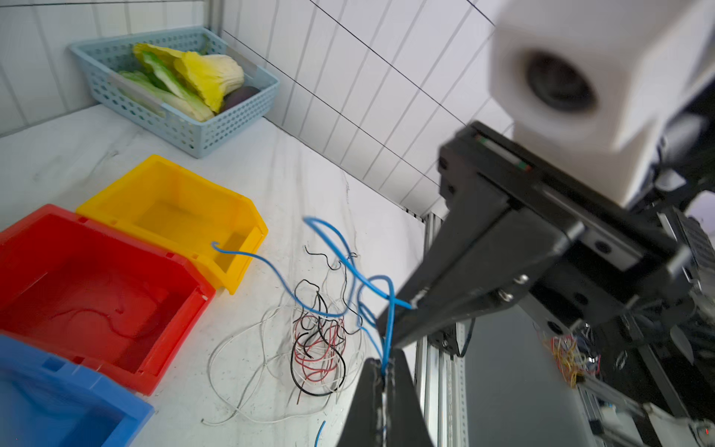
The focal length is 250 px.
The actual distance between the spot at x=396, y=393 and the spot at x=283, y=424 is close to 338 millimeters.
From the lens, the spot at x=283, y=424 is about 324 millimeters away.
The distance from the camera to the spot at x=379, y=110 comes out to 634 millimeters.
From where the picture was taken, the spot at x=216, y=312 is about 354 millimeters away.
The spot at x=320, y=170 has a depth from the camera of 640 millimeters.
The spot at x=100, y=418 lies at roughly 247 millimeters from the camera.
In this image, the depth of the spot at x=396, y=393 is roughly 73 millimeters.
